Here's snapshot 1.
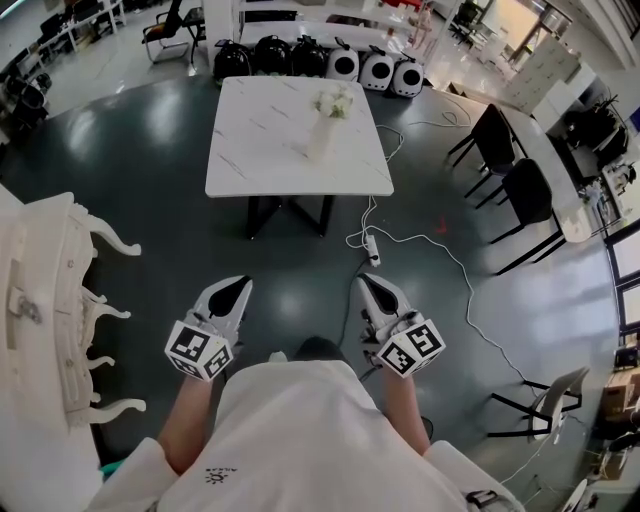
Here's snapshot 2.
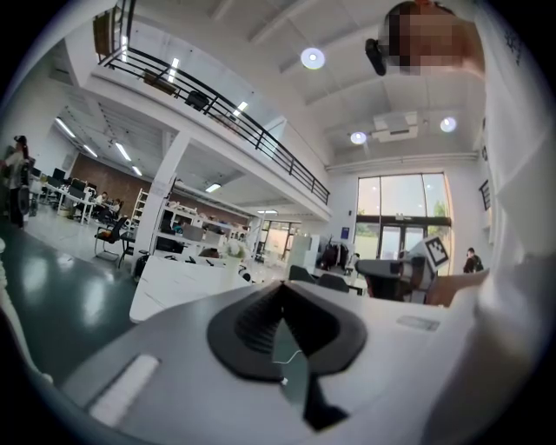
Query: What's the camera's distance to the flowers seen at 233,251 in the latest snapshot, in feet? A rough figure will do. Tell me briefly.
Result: Its depth is about 2 ft.
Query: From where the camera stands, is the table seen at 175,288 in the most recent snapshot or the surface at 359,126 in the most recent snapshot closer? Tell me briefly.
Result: It's the table seen at 175,288 in the most recent snapshot.
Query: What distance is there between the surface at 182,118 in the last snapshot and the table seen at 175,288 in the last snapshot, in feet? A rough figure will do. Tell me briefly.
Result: Close to 8 ft.
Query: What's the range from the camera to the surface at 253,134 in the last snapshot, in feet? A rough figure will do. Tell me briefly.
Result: I'd say 10 ft.
